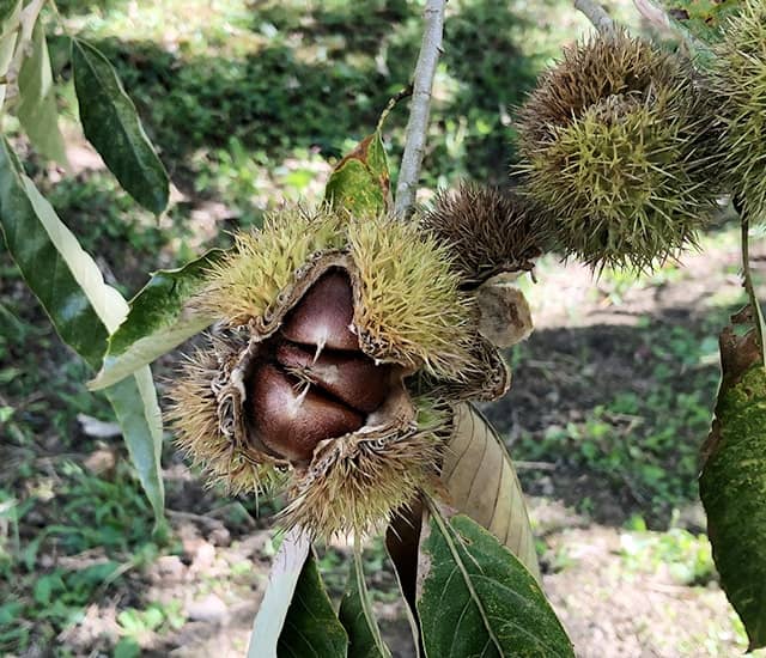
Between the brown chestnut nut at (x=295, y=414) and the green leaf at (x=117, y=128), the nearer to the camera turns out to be the brown chestnut nut.
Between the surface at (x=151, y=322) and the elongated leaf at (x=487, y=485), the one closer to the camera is the surface at (x=151, y=322).
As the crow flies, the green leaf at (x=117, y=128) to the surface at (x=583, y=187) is 28.4 centimetres.
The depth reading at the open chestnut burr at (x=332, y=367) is 39.3 centimetres.
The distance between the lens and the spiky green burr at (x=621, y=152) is 42.5 centimetres.
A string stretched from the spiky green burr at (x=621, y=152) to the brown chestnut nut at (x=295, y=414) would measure 12.8 centimetres.
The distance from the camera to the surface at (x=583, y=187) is 42.8 centimetres.
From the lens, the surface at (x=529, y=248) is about 44.9 centimetres away.
